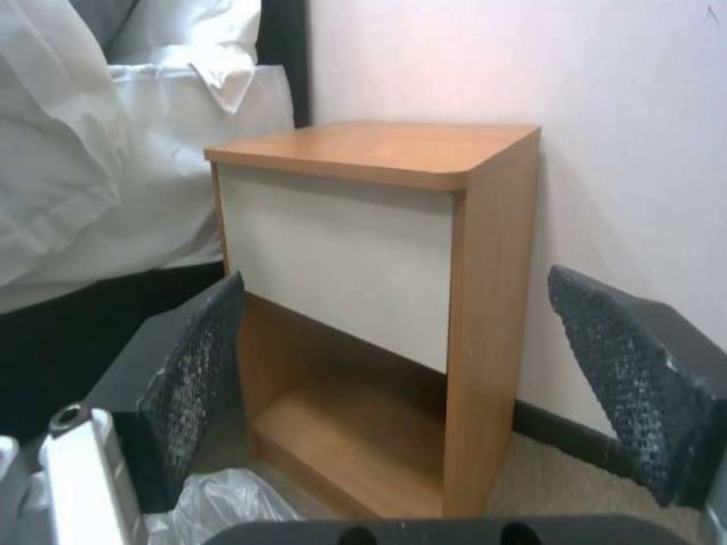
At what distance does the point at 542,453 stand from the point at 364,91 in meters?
0.622

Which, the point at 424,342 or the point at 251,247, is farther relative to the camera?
the point at 251,247

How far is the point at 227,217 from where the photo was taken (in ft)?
1.819

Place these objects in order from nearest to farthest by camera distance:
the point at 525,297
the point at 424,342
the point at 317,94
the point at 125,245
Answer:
the point at 424,342 < the point at 125,245 < the point at 525,297 < the point at 317,94

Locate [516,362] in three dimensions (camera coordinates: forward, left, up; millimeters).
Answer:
(644, -266, -119)

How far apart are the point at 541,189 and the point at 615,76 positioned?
0.148 metres

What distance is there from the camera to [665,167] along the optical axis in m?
0.493

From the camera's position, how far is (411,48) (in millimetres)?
654

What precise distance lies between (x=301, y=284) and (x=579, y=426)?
1.746ft

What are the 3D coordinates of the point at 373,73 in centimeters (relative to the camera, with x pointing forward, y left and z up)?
(70.9, -1.7, 29.1)

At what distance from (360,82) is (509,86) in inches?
11.43

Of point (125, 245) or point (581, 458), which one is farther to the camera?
point (581, 458)

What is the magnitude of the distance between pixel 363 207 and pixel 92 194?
0.318 m

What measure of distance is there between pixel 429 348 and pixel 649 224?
373 mm

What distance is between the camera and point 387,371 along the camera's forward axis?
0.796m

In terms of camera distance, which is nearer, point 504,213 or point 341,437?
point 504,213

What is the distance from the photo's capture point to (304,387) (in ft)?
2.521

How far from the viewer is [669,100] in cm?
47.3

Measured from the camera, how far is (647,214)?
0.517m

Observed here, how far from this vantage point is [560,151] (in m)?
0.559

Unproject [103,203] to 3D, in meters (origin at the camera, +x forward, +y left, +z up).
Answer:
(0.438, 0.315, 0.063)

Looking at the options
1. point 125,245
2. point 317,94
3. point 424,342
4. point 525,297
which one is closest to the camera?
point 424,342

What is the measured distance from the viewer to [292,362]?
2.532ft
